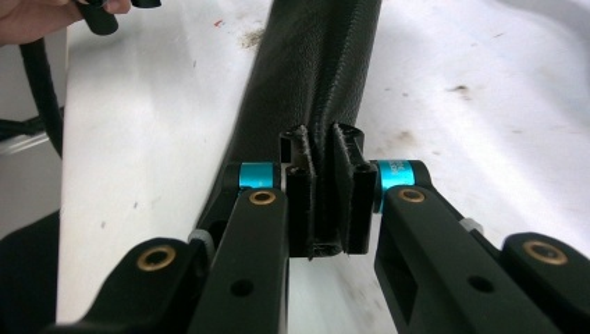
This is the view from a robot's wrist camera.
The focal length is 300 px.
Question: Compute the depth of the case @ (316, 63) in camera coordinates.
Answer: 14.3 cm

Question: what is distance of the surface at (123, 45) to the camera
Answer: 28.1 cm

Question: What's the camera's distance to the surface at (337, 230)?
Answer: 10.4 cm

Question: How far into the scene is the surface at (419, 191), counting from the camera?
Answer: 7.9 cm

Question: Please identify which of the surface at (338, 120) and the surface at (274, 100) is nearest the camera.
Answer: the surface at (338, 120)

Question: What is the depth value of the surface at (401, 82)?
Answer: 19.7 cm

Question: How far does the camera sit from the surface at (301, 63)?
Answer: 15.6 cm

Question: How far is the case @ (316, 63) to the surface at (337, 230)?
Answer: 8.1 cm

